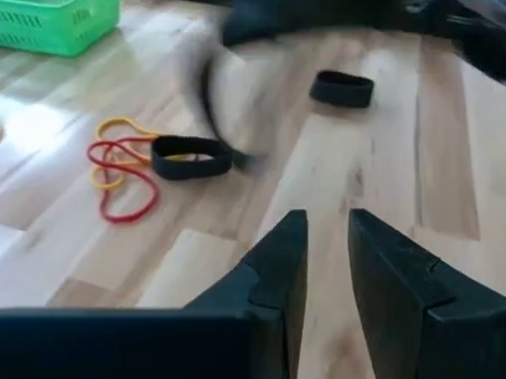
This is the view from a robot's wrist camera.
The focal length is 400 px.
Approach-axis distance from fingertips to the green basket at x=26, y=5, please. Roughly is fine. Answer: 286 millimeters
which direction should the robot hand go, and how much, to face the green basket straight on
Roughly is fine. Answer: left 253 millimeters, up 64 millimeters
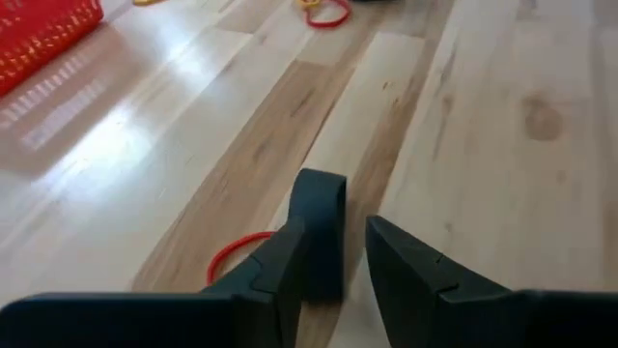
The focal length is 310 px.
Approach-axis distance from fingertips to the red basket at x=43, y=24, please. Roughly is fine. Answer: 153 millimeters
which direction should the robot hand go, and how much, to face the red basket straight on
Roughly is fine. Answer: left 206 millimeters, up 82 millimeters
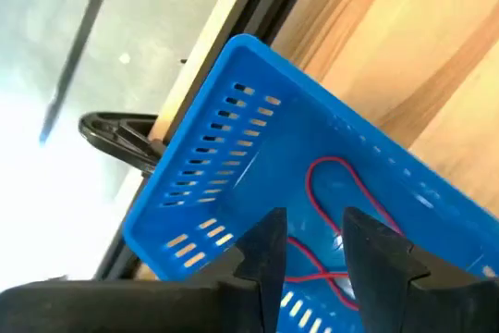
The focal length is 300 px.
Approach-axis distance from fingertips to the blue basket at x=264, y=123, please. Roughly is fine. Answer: 67 millimeters
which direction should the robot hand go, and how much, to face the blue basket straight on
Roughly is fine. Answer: left 24 millimeters, up 23 millimeters
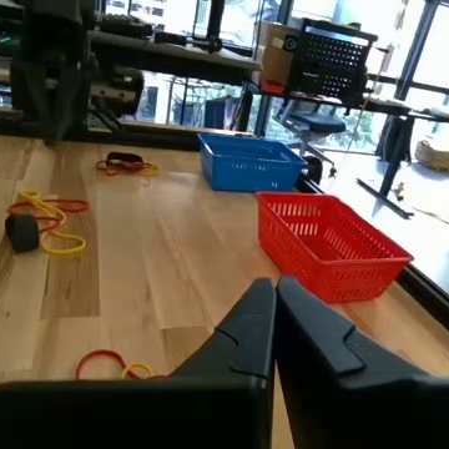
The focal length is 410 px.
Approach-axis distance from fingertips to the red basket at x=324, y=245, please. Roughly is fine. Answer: 365 millimeters
